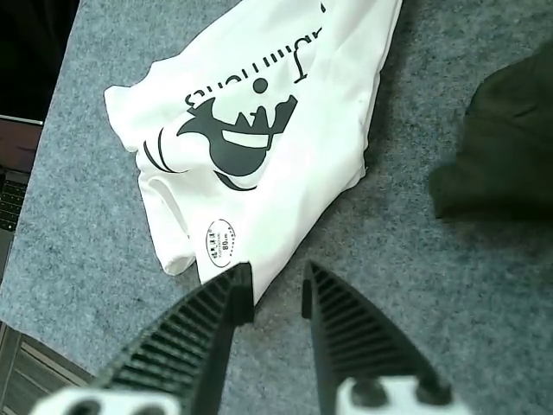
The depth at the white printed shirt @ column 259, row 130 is 0.25 m.
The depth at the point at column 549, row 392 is 0.21 m.
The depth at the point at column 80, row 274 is 0.33 m.
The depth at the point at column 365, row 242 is 0.25 m.
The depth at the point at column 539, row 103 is 0.19 m.
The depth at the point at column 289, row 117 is 0.25 m.
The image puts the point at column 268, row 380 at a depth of 0.26 m.
